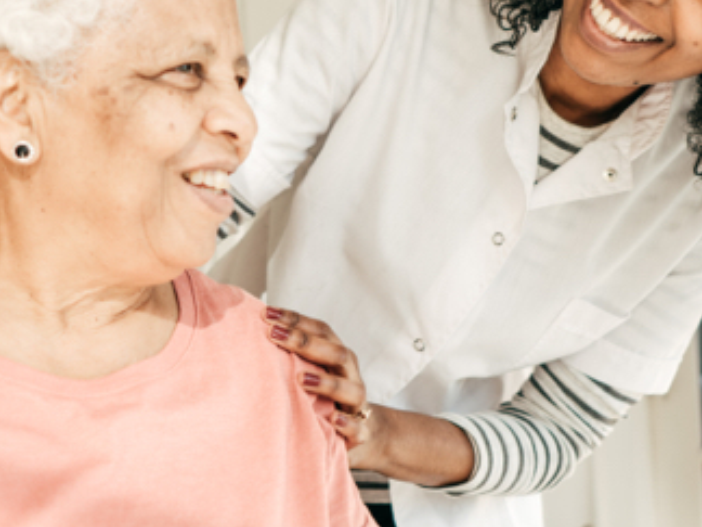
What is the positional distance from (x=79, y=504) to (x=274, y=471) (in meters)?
0.20

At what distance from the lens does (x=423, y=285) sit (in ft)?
4.12

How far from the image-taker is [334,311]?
1.29 m

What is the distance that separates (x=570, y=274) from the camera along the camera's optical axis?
1.33 m

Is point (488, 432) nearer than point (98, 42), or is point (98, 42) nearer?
point (98, 42)

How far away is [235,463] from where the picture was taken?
3.14ft

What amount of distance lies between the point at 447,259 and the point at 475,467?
0.24 meters

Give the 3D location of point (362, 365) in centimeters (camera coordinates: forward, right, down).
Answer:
(128, 1, 12)

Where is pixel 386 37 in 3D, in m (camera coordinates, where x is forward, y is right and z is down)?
(1.24, 0.04, -0.26)

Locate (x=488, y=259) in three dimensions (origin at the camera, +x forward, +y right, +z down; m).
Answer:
(1.26, 0.16, -0.01)

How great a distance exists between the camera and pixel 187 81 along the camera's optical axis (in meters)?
0.93

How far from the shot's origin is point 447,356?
1328 millimetres

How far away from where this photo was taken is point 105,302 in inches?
38.2

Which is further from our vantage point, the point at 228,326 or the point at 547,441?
the point at 547,441

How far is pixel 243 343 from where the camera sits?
1.03m

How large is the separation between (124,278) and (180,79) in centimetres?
19

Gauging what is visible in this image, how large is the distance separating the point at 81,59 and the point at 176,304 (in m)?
0.28

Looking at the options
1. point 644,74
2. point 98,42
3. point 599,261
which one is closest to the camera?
point 98,42

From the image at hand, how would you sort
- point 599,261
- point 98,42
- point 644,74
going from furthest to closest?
point 599,261
point 644,74
point 98,42

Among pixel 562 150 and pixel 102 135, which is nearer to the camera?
pixel 102 135

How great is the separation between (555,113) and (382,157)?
0.20 meters

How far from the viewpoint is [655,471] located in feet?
8.90

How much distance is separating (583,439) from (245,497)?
0.59 metres
